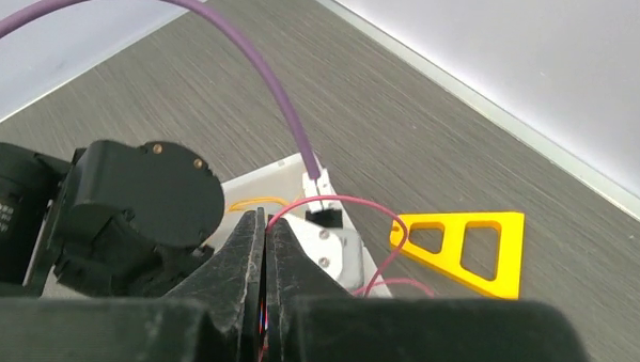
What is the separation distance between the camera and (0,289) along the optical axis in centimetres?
21.1

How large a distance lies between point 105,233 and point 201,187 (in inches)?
1.98

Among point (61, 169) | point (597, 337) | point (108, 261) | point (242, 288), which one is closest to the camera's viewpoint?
point (242, 288)

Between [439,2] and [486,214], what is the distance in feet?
0.871

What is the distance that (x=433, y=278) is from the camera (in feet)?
1.562

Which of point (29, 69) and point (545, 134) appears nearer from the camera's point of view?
point (545, 134)

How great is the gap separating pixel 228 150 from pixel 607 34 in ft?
1.360

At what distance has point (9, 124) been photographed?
2.116ft

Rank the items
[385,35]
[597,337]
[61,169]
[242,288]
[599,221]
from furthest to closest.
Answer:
[385,35] → [599,221] → [597,337] → [61,169] → [242,288]

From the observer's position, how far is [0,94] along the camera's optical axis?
692 mm

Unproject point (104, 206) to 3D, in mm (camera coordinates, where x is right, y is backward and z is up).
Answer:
(-92, -189, -11)

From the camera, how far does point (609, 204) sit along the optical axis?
1.662 ft

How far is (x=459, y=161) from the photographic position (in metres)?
0.548

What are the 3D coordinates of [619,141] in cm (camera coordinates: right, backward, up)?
(30.1, -49.6, 4.0)

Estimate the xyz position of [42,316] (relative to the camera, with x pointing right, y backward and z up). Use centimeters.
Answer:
(-2.0, -3.2, -1.0)

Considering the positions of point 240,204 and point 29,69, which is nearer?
point 240,204

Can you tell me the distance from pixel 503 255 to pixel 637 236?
13.7 cm

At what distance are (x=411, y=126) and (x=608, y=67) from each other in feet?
0.670

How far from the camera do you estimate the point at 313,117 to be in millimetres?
601

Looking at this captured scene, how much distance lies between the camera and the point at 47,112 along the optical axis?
65.0 cm

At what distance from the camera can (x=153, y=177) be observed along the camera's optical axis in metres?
0.207

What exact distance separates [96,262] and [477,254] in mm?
373
